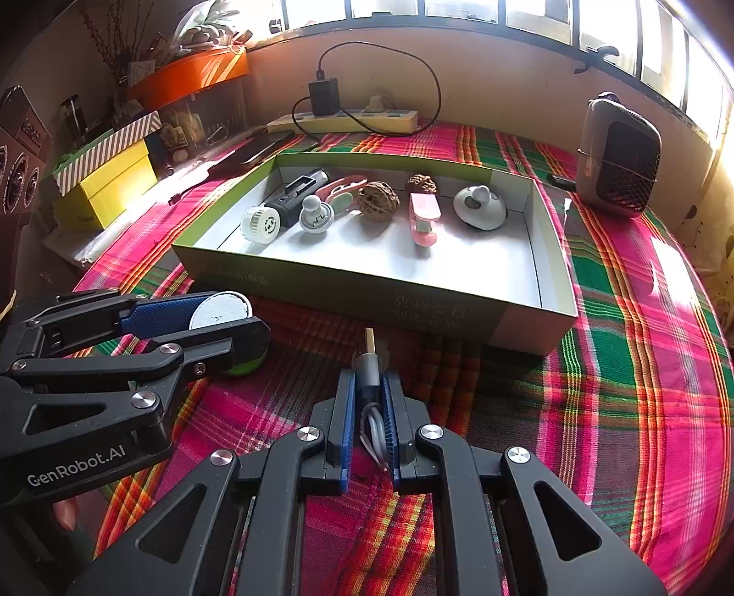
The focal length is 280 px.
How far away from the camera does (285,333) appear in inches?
5.95

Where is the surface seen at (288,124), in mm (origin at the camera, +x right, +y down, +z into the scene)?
(-130, -312, 394)

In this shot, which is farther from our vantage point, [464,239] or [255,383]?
[464,239]

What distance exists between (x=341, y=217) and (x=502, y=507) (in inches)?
8.31

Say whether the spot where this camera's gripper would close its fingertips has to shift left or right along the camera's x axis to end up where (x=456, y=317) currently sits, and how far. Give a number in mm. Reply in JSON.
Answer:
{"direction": "right", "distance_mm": 42}

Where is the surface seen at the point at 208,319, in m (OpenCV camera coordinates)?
(-0.075, 0.006, 0.120)

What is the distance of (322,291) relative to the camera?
14.3 cm

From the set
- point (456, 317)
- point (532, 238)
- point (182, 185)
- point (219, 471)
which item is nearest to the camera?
point (219, 471)

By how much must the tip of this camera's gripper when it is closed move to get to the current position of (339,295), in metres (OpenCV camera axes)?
(-0.014, -0.043, 0.012)

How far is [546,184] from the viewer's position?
261mm

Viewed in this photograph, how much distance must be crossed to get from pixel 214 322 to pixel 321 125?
1.334 ft

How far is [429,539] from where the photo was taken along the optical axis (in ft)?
0.270

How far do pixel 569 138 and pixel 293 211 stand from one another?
51.6 centimetres

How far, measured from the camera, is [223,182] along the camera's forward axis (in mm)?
298

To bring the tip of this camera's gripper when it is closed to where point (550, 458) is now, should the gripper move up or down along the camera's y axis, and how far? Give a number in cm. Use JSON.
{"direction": "down", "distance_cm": 3.4}

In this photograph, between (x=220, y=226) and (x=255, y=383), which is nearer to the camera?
(x=255, y=383)

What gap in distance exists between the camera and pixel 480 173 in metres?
0.199

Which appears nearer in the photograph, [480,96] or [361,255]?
[361,255]

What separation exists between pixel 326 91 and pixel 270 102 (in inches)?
8.90

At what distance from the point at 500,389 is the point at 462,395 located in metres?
0.020

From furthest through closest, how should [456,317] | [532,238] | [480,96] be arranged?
[480,96]
[532,238]
[456,317]

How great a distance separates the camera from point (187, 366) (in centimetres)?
8.1

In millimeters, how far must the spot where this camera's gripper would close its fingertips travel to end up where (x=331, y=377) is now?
18

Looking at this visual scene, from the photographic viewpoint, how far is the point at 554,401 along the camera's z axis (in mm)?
113

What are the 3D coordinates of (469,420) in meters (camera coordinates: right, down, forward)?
(0.048, 0.051, 0.115)

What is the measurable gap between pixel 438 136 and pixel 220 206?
1.091 feet

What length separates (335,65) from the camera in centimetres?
39.8
